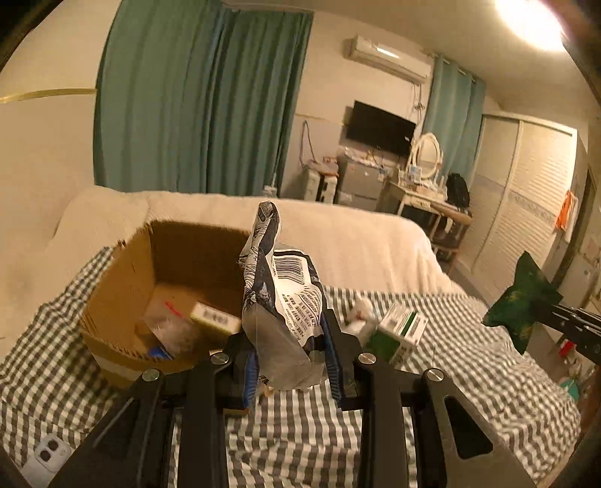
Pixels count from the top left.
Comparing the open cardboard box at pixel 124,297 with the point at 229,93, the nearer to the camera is the open cardboard box at pixel 124,297.
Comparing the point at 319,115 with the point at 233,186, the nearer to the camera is the point at 319,115.
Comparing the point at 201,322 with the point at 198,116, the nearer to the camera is the point at 201,322.
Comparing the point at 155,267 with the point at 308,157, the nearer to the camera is the point at 155,267.
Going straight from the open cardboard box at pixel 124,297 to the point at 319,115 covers 2.30 meters.
